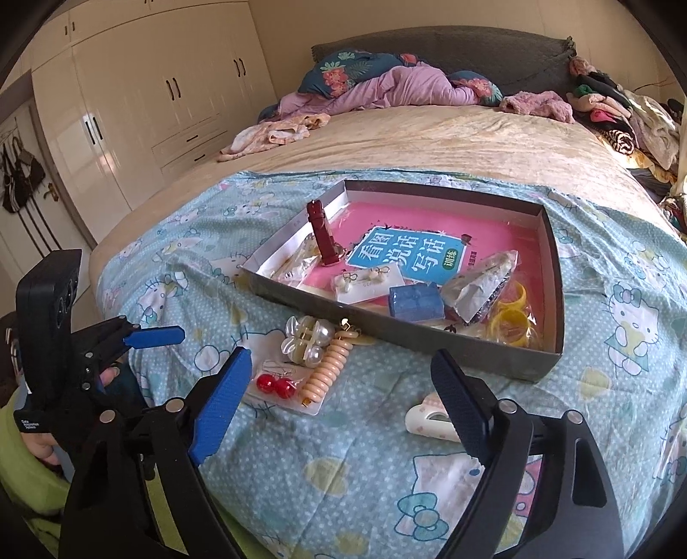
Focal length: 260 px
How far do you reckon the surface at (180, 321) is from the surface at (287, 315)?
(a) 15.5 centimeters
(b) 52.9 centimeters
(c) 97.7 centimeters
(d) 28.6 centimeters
a
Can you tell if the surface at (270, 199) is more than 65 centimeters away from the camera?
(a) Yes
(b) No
b
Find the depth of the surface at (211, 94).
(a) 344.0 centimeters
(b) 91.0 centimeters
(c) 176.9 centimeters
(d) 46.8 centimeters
c
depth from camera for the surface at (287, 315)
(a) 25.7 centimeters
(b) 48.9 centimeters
a
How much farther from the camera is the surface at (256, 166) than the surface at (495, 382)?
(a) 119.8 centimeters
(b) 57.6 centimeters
b
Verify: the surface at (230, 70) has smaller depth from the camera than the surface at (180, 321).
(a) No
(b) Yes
a
